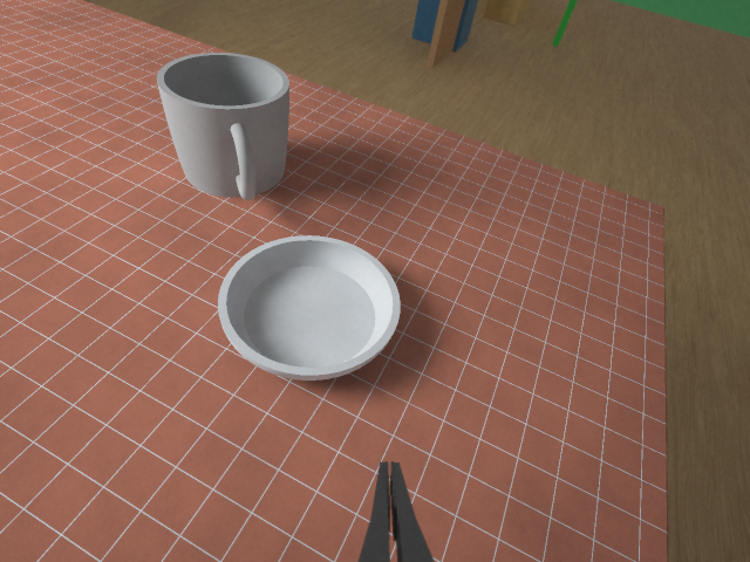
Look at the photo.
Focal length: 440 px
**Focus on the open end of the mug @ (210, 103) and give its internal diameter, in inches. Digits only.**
3.3

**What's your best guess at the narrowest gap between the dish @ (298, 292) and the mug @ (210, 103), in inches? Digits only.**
1.5

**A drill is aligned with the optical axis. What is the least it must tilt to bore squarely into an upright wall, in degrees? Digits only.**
47

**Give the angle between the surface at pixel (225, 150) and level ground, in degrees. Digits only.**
87

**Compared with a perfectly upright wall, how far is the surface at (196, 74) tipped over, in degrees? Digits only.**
1

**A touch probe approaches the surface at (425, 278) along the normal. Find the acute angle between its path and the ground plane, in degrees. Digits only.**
90

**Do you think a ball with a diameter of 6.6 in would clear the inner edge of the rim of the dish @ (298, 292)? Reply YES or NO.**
NO

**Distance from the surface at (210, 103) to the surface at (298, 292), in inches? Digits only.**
7.7

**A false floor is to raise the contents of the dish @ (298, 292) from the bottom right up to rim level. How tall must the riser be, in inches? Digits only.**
0.7

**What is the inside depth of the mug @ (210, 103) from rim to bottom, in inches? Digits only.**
2.7

